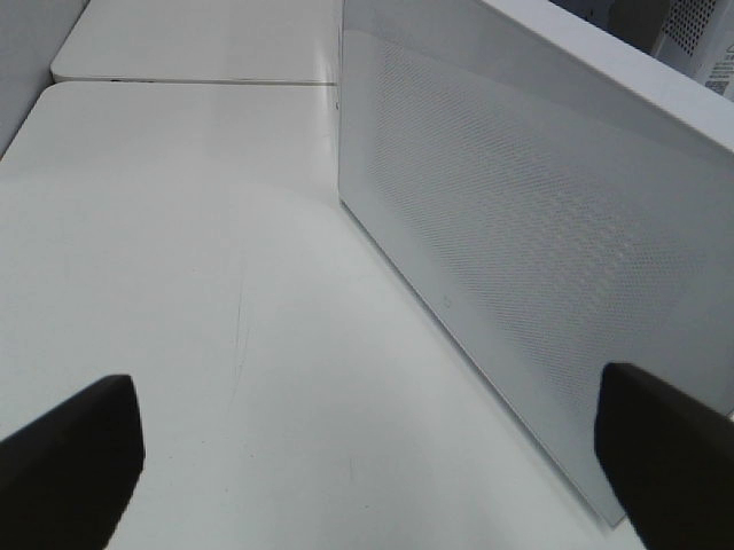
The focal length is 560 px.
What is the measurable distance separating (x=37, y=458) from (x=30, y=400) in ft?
1.23

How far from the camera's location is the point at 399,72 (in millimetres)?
379

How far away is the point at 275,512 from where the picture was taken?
358 mm

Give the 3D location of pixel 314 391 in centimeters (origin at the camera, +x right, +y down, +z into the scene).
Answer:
(-3.7, 10.4, 41.5)

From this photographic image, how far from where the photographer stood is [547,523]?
1.183 feet

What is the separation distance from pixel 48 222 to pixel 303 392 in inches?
11.54

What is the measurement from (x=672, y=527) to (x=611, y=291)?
0.20 m

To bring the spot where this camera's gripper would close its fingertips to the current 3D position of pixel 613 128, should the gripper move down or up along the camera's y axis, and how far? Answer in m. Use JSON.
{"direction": "up", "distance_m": 0.085}

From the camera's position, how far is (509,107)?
300 millimetres

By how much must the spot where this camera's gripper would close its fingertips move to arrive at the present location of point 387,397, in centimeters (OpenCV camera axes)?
(1.6, 7.6, 29.4)

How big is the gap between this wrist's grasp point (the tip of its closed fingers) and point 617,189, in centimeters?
18.9

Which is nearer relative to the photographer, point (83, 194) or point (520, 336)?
point (520, 336)

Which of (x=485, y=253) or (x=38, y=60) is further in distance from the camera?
(x=38, y=60)

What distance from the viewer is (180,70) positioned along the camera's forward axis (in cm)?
70.1

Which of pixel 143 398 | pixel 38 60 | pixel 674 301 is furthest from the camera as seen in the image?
pixel 38 60

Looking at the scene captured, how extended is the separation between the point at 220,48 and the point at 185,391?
0.49 metres

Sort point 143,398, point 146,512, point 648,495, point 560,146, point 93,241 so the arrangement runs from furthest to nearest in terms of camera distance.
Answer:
point 93,241
point 143,398
point 146,512
point 560,146
point 648,495

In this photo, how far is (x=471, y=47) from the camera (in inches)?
12.22

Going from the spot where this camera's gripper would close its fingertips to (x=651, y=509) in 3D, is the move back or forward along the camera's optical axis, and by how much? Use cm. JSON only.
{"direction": "back", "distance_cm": 1.9}

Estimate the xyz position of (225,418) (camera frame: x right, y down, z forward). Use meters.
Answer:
(-0.098, 0.118, 0.399)

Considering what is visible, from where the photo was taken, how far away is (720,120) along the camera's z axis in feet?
0.73

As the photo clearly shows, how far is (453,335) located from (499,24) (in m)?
0.24

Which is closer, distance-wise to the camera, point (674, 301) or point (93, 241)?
point (674, 301)

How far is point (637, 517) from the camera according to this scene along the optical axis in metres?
0.11

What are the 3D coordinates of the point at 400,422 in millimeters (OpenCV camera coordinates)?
(26, 122, 402)

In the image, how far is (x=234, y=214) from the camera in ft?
1.76

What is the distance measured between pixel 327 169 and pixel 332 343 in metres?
0.21
